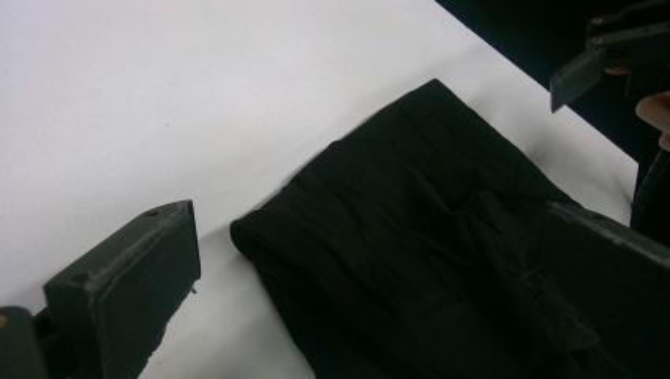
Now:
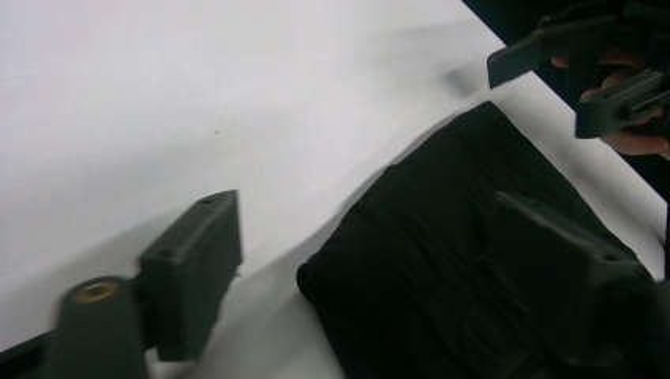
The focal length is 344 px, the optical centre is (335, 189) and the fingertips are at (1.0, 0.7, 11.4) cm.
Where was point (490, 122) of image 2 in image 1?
[435, 97]
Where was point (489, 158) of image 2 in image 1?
[438, 130]
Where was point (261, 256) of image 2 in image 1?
[207, 224]
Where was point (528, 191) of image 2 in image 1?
[479, 158]
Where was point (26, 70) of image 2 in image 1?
out of view
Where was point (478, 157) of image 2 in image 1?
[426, 130]
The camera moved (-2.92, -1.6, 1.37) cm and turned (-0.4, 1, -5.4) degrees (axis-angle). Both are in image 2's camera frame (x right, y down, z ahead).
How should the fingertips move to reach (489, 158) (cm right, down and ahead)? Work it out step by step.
In image 1: (438, 130)
Lens distortion: small
Corrected for the turn = (438, 130) rotated by (0.4, -1, 5.4) degrees = (437, 137)
Disparity in x = 437 − 489 = -52 px
Pixels from centre = 437 − 335 = 102 px
Depth = (focal length × move right − pixels from centre × move ahead) ÷ disparity = (344 × (-2.92) − 102 × 1.37) ÷ (-52) = (-1004.48 − 139.74) ÷ (-52) = -1144.22 ÷ (-52) = 22.0 cm
Right of the camera = (x − centre x) × depth ÷ focal length = (489 − 335) × 22.0 ÷ 344 = 9.8 cm
Down from the camera = (y − centre y) × depth ÷ focal length = (158 − 189) × 22.0 ÷ 344 = -2.0 cm
Offset = (right, down, depth) − fingertips = (9.8, -2.0, 22.0) − (1.0, 0.7, 11.4) = (8.8, -2.7, 10.6) cm
If I closed now, would that point be between the fingertips? no
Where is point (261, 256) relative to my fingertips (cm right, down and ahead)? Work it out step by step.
In image 1: (207, 224)
Lens distortion: small
Corrected for the turn = (207, 224) rotated by (0.4, -1, 5.4) degrees = (198, 209)
Disparity in x = 198 − 261 = -63 px
Pixels from centre = 198 − 335 = -137 px
Depth = (focal length × move right − pixels from centre × move ahead) ÷ disparity = (344 × (-2.92) − (-137) × 1.37) ÷ (-63) = (-1004.48 − (-187.69)) ÷ (-63) = -816.79 ÷ (-63) = 13.0 cm
Right of the camera = (x − centre x) × depth ÷ focal length = (261 − 335) × 13.0 ÷ 344 = -2.8 cm
Down from the camera = (y − centre y) × depth ÷ focal length = (256 − 189) × 13.0 ÷ 344 = 2.5 cm
Offset = (right, down, depth) − fingertips = (-2.8, 2.5, 13.0) − (1.0, 0.7, 11.4) = (-3.8, 1.8, 1.6) cm
If I closed now, would that point be between the fingertips? no
